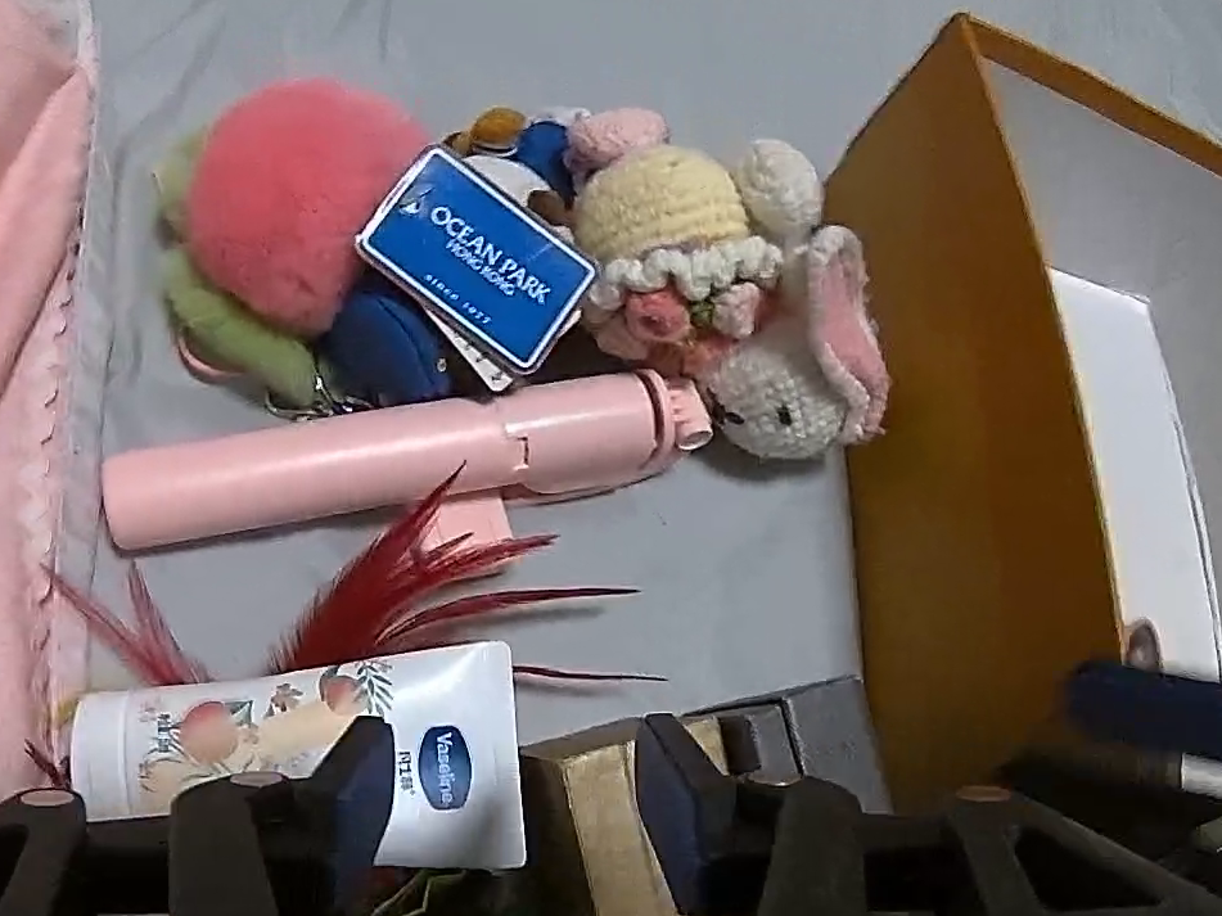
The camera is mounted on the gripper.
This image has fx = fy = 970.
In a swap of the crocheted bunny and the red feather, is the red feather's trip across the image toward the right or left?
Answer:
Right
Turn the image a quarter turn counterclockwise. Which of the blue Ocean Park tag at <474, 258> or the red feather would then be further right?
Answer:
The red feather
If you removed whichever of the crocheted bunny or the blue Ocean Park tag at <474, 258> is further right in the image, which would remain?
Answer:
The blue Ocean Park tag
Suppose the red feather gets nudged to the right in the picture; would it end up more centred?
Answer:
Yes
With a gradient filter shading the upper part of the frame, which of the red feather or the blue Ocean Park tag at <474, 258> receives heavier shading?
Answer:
The blue Ocean Park tag
